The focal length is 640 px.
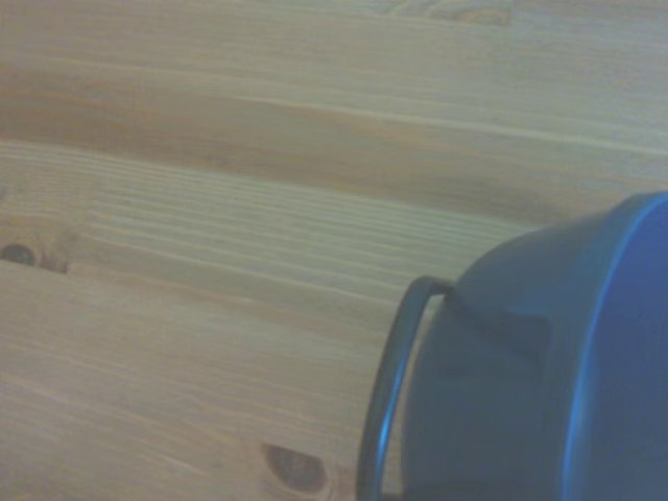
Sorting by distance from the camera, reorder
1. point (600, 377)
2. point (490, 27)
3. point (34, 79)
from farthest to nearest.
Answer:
point (34, 79)
point (490, 27)
point (600, 377)

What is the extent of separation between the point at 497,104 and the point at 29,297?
0.709 ft

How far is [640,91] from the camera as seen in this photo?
9.72 inches

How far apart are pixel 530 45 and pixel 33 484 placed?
0.27 m

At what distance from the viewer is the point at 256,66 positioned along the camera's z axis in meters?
0.29

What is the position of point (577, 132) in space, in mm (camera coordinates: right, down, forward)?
(94, -47, 249)

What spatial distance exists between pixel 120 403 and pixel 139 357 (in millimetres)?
20

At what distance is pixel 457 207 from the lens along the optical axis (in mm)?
252

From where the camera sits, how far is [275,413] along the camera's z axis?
25.0 cm

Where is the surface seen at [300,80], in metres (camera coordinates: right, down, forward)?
(-0.014, -0.075, 0.280)

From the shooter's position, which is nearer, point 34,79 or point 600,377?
point 600,377

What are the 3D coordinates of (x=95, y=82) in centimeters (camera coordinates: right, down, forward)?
(-11.0, -8.0, 30.2)

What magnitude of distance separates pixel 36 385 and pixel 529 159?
8.83 inches

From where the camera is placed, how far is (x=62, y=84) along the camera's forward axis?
0.31 m

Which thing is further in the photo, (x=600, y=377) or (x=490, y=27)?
(x=490, y=27)

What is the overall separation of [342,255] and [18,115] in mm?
174

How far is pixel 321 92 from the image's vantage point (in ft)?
0.91

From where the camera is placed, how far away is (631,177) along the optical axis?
240mm

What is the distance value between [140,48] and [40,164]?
0.07 meters

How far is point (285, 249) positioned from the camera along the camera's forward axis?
0.867 ft

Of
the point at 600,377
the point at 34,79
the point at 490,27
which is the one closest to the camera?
the point at 600,377

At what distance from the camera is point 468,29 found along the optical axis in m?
0.27

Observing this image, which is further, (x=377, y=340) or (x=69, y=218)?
(x=69, y=218)
